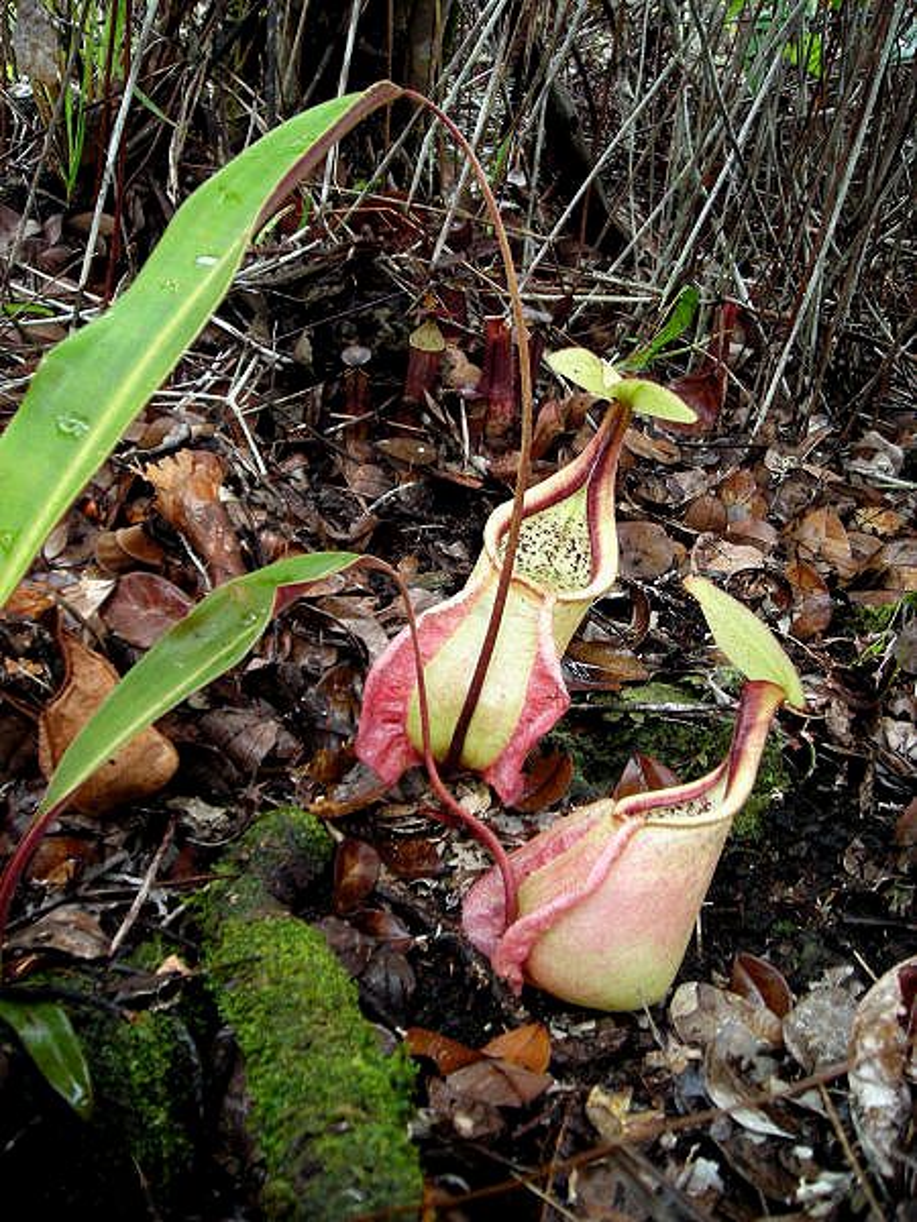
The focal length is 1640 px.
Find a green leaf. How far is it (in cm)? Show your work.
Pixel: (186, 662)
Edge pixels: (39, 809), (353, 552)
Apparent span = sqrt((353 - 39)^2 + (809 - 552)^2) = 406 px
Real span: about 13.9 cm
Depth = focal length * real span / apparent span = 1640 * 13.9 / 406 = 56.1 cm
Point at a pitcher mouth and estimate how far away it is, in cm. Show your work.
Pixel: (569, 522)
Edge pixels: (534, 591), (624, 408)
Apparent span = sqrt((624 - 534)^2 + (591 - 408)^2) = 204 px
Real span: about 9.3 cm
Depth = focal length * real span / apparent span = 1640 * 9.3 / 204 = 74.8 cm
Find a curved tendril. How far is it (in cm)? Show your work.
Pixel: (430, 760)
Edge pixels: (369, 557), (508, 919)
Apparent span = sqrt((508 - 369)^2 + (919 - 557)^2) = 388 px
Real span: about 14.9 cm
Depth = focal length * real span / apparent span = 1640 * 14.9 / 388 = 63.0 cm
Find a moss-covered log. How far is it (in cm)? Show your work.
Pixel: (302, 1037)
Edge pixels: (249, 834), (351, 1216)
Apparent span = sqrt((351 - 249)^2 + (1216 - 834)^2) = 395 px
Real span: about 13.9 cm
Depth = focal length * real span / apparent span = 1640 * 13.9 / 395 = 57.7 cm
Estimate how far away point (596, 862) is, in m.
0.607
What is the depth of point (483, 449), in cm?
93.3
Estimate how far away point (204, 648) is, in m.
0.566
